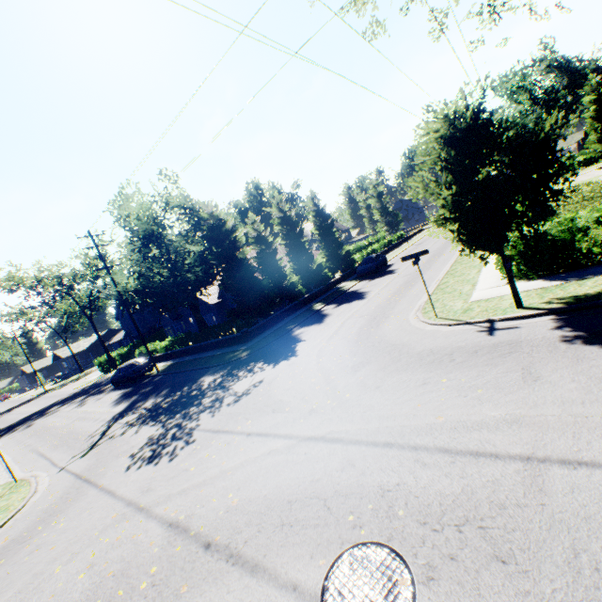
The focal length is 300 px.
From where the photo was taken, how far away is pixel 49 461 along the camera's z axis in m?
13.3

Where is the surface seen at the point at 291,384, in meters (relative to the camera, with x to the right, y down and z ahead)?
(-0.35, 2.94, 10.63)

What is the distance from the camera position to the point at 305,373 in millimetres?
11031

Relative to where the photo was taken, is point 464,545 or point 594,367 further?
point 594,367

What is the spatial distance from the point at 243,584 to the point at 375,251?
136 ft

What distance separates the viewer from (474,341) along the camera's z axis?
8.24 m

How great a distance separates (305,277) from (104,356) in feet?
108

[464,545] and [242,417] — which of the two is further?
[242,417]

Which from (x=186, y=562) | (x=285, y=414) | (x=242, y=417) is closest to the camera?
(x=186, y=562)

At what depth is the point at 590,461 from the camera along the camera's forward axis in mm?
3939

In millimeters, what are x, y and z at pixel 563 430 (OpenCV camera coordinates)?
(3954, 1945, 4527)

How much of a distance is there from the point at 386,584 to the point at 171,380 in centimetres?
1872

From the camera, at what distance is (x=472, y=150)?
8.03 metres

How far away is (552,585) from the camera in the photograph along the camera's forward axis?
295 centimetres

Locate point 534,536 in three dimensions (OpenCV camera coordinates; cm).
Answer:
(263, 266, 339)

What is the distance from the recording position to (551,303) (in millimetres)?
8383

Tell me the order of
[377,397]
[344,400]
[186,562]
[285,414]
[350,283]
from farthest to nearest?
[350,283] → [285,414] → [344,400] → [377,397] → [186,562]

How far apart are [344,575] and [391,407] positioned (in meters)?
3.55

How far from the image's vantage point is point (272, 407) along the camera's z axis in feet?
30.9

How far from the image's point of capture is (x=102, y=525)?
275 inches

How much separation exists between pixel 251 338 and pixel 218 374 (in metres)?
5.60

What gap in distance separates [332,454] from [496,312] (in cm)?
681

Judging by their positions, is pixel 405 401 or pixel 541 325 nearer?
pixel 405 401
